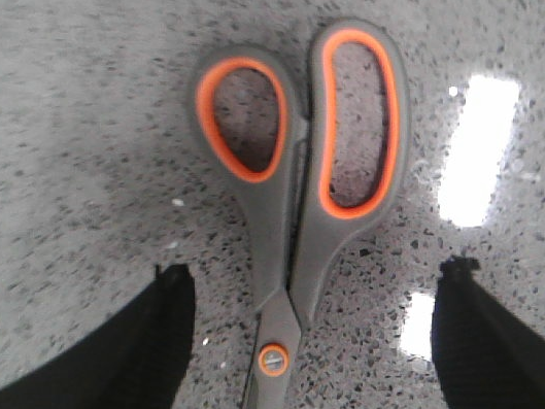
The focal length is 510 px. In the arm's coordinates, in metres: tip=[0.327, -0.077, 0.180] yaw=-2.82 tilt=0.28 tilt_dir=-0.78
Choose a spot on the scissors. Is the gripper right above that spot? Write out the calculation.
Scissors: pixel (266, 193)
Where the gripper would land: (332, 239)
Error right in the image: about -0.024 m
Error up in the image: about 0.014 m
Image right, in the arm's axes = (cos(yaw), sin(yaw)) = (cos(-2.82), sin(-2.82)) = (-0.949, -0.316)
Image up, in the arm's axes = (-sin(yaw), cos(yaw)) = (0.316, -0.949)
Move = error right * image right + error up * image up = -0.024 * (-0.949, -0.316) + 0.014 * (0.316, -0.949) = (0.027, -0.006) m
Target = tip + move = (0.327, -0.077) + (0.027, -0.006) = (0.354, -0.083) m
Length of the move = sqrt(0.027^2 + (-0.006)^2) = 0.028 m
Lined up (within 0.02 m)? 0.028 >= 0.02, so no
